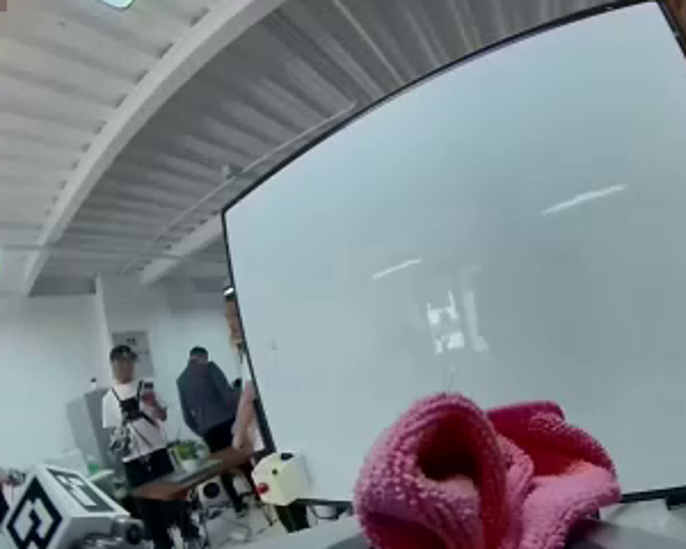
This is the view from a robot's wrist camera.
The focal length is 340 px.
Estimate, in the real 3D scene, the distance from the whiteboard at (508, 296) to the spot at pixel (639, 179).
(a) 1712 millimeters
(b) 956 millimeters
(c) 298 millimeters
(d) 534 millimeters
c
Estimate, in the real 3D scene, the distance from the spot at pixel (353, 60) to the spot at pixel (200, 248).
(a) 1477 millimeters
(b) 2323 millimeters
b
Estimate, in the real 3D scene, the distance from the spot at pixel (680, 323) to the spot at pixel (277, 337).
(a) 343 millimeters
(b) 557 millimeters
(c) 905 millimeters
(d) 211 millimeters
c
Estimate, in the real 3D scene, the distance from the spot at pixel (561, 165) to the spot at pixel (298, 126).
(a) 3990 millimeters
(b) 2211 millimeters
b
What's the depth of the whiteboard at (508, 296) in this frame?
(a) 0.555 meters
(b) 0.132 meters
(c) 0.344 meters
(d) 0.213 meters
a
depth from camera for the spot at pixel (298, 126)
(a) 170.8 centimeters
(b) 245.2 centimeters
b
